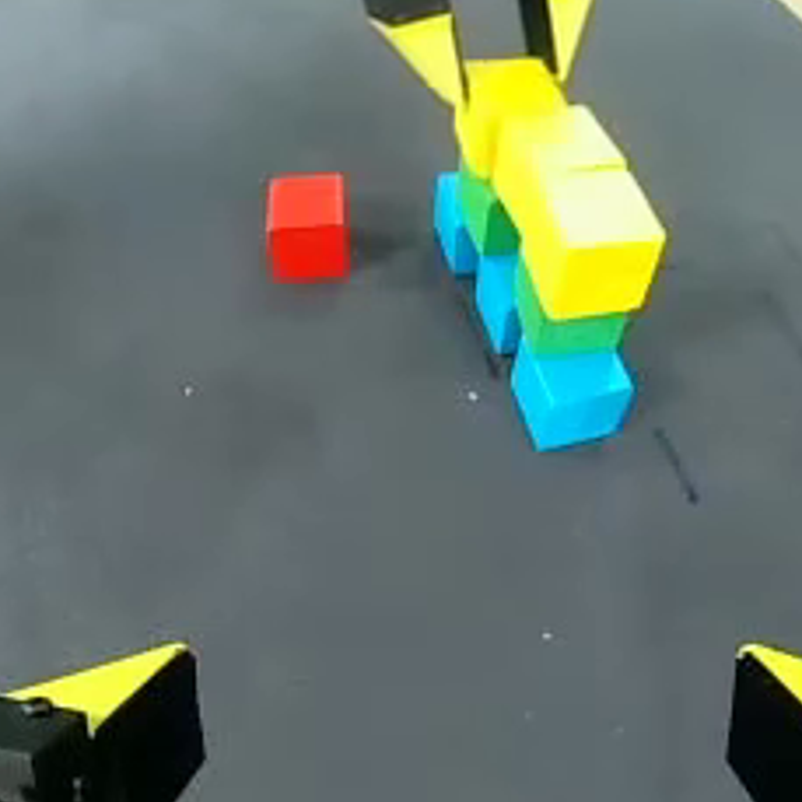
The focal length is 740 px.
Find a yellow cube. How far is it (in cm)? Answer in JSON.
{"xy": [597, 232], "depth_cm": 19.3}
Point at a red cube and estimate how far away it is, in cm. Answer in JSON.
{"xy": [309, 239], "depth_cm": 27.4}
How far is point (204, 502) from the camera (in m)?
0.233
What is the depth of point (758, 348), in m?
0.293
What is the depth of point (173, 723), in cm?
9.4
